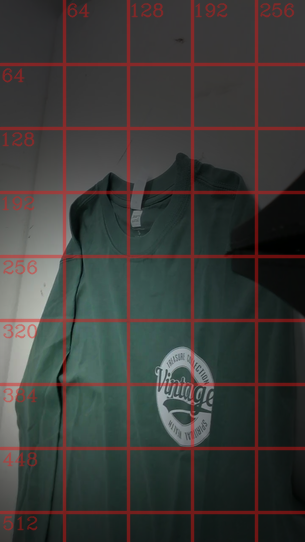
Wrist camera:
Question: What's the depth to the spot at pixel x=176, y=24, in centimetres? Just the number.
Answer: 42.0

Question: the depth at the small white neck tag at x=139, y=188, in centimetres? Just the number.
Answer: 43.8

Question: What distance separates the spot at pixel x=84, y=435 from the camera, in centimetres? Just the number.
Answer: 45.0

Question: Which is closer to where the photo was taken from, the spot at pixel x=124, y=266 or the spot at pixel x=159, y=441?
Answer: spot at pixel x=159, y=441

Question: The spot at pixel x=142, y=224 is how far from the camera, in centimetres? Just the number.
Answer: 41.7

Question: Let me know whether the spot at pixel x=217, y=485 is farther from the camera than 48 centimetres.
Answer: No

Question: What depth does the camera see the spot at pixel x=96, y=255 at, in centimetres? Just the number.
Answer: 48.8

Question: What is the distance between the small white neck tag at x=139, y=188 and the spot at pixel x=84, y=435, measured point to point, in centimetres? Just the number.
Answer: 29.4

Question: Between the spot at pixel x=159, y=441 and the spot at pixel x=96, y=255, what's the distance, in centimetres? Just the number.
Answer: 23.3

